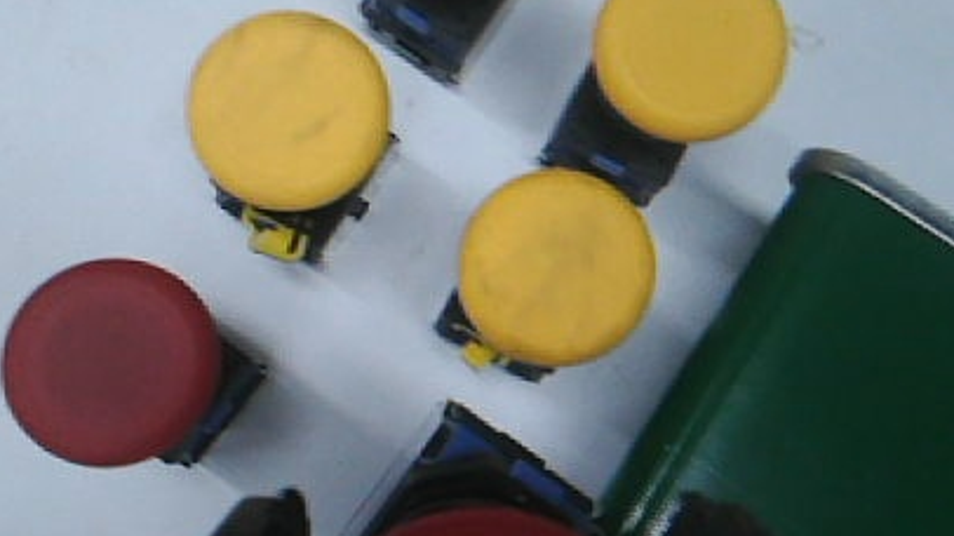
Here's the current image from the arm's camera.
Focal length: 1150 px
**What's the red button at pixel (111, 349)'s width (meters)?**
That'd be about 0.038 meters.

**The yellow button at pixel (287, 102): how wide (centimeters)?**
3.7 centimeters, roughly.

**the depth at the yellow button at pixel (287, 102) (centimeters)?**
21.6 centimeters or so.

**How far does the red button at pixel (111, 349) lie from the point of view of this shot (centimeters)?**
Somewhere near 20.9 centimeters.

